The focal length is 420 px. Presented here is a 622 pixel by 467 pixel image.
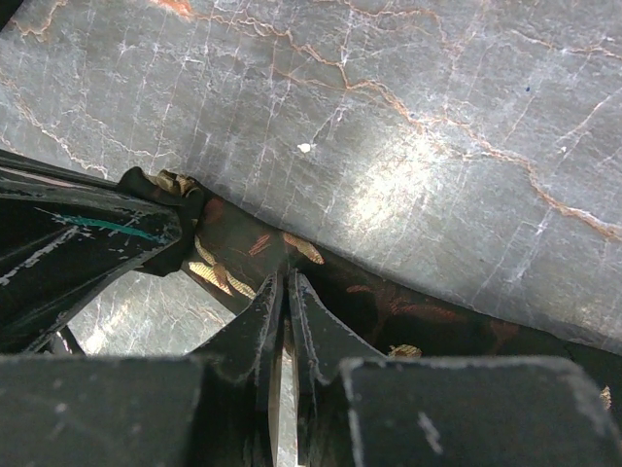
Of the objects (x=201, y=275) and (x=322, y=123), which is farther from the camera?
(x=201, y=275)

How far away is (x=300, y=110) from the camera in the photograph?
15.4 cm

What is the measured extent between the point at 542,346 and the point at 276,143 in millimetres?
109

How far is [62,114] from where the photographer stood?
213 millimetres

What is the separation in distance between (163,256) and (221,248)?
0.87 inches

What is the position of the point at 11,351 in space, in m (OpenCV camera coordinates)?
(-0.084, 0.033, 0.113)

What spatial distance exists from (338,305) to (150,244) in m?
0.067

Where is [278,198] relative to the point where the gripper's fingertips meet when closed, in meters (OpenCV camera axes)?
(-0.003, -0.030, 0.011)

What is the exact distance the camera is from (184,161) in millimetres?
179

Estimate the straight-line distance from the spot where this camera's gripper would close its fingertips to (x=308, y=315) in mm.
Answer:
48

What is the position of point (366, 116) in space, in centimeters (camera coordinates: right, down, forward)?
(1.9, -4.0, 14.4)

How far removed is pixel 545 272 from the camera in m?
0.124

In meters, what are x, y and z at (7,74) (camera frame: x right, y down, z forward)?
(-0.176, -0.092, 0.233)

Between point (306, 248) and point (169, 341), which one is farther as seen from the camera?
point (169, 341)

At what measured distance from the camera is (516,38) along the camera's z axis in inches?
4.89

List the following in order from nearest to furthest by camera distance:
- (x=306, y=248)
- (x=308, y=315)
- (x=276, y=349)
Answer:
(x=276, y=349) → (x=308, y=315) → (x=306, y=248)

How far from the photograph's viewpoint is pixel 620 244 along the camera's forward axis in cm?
11.6

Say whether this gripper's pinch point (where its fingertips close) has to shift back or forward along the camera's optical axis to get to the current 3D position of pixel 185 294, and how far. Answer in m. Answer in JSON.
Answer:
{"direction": "forward", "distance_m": 0.033}

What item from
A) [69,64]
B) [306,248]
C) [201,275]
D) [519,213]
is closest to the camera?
[519,213]

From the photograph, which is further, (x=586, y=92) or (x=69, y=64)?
(x=69, y=64)

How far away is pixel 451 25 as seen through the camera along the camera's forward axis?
0.431 feet

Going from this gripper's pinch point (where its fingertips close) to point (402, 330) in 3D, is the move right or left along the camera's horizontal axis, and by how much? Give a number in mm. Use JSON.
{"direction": "right", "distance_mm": 38}

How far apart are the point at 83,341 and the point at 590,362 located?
22.1 centimetres

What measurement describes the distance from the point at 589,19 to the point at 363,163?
0.072m

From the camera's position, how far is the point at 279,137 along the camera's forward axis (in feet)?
0.521

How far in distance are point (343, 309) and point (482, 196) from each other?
0.056 metres

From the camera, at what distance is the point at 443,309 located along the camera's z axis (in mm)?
129
